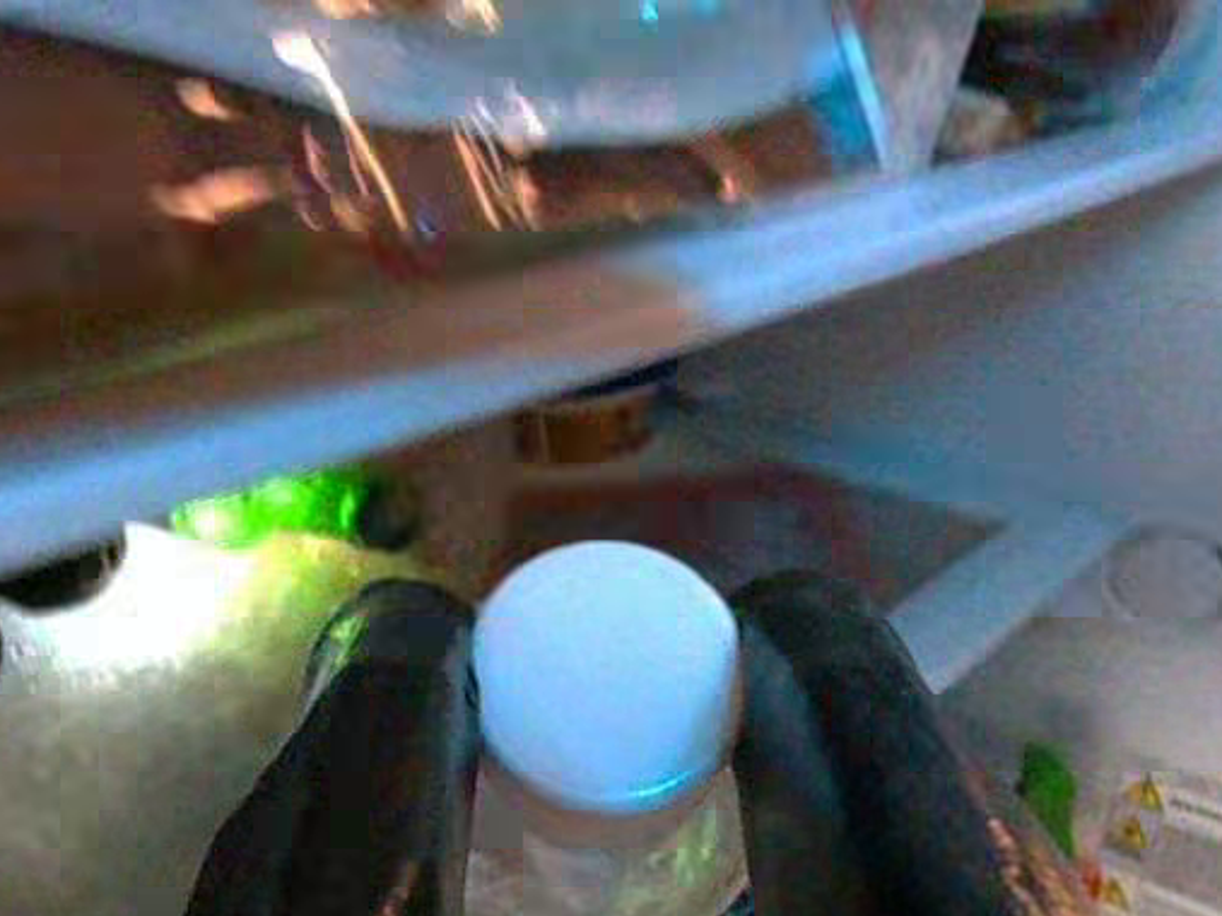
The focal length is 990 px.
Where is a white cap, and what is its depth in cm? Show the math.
Location: (606, 644)
Endpoints: (606, 543), (606, 811)
Size in the image = 811 - 543 = 268 px
Real size ≈ 2.6 cm
Distance = focal length * real size / size in the image = 990 * 2.6 / 268 = 9.6 cm
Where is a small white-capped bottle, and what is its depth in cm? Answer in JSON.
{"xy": [562, 861], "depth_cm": 10.9}
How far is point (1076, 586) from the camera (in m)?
0.421
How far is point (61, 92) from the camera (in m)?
0.082
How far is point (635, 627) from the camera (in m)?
0.094
